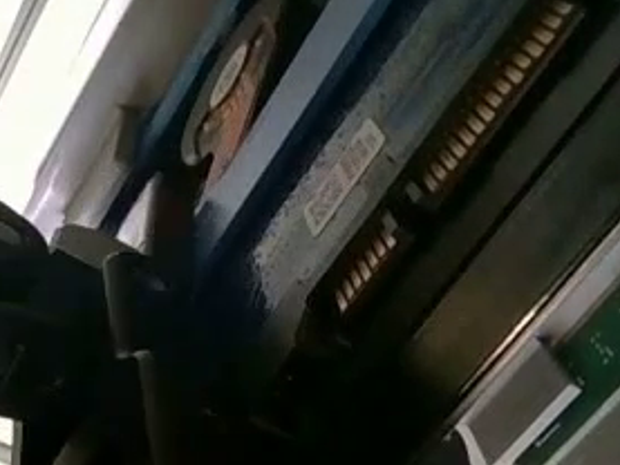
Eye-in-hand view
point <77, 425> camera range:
10 cm
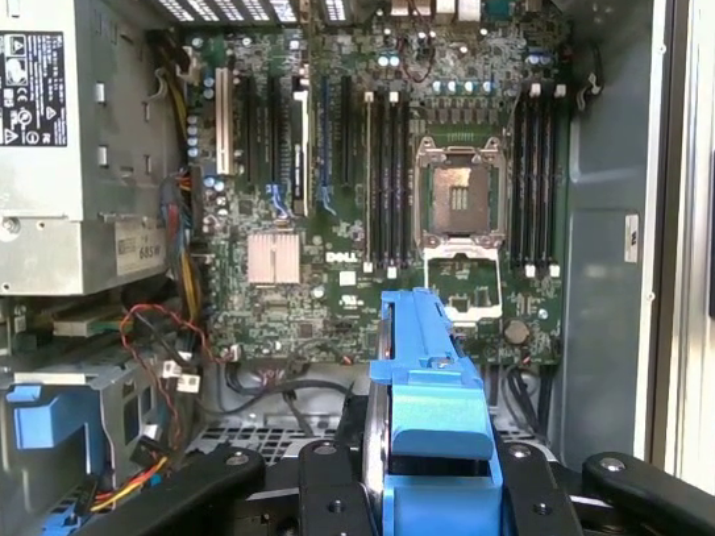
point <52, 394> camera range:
34 cm
